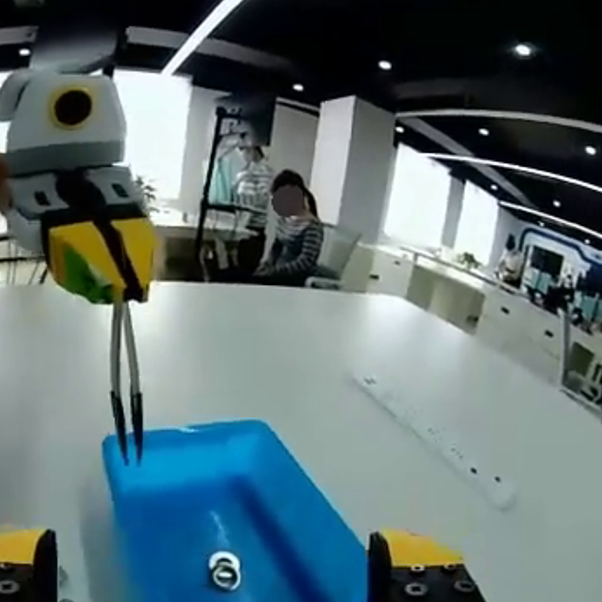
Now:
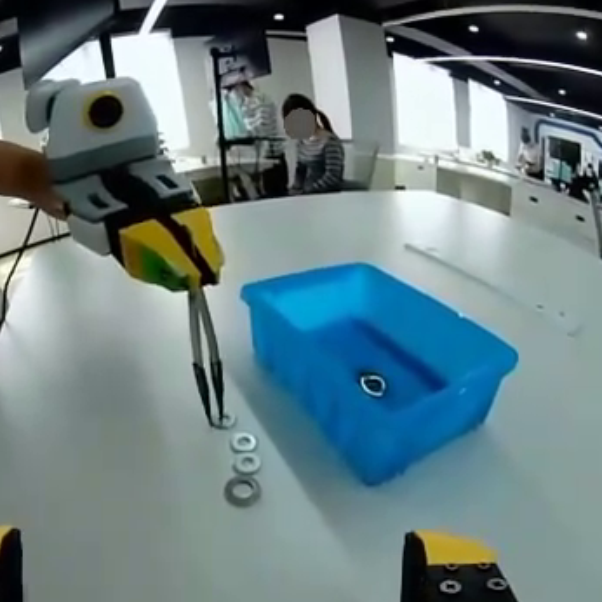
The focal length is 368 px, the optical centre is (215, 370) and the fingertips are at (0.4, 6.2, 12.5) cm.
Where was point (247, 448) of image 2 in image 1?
out of view
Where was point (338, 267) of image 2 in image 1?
[231, 423]
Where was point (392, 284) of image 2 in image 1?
[284, 456]
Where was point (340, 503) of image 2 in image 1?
out of view
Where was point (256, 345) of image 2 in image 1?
[114, 494]
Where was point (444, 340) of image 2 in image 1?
[320, 541]
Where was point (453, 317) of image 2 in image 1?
[335, 522]
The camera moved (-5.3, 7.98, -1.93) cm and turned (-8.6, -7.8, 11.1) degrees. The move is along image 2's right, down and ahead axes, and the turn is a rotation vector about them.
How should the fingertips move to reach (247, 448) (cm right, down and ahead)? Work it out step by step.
Same point in image 1: out of view, so can't triangulate
Estimated depth: about 21.0 cm
Right of the camera = (x - centre x) * depth / focal length = (247 - 215) * 21.0 / 368 = 1.8 cm
Down from the camera = (y - centre y) * depth / focal length = (448 - 370) * 21.0 / 368 = 4.5 cm
From the fingertips = (right, down, depth) - fingertips = (1.8, 4.5, 21.0) - (0.4, 6.2, 12.5) = (1.4, -1.7, 8.5) cm
Is that point where the fingertips would close? no
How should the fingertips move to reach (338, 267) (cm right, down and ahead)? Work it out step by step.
Same point in image 1: (231, 423)
Lens distortion: too large to triangulate
Estimated depth: about 29.0 cm
Right of the camera: about 10.4 cm
Down from the camera: about -8.8 cm
From the fingertips = (right, down, depth) - fingertips = (10.4, -8.8, 29.0) - (0.4, 6.2, 12.5) = (10.0, -15.0, 16.5) cm
Is that point where the fingertips would close? no
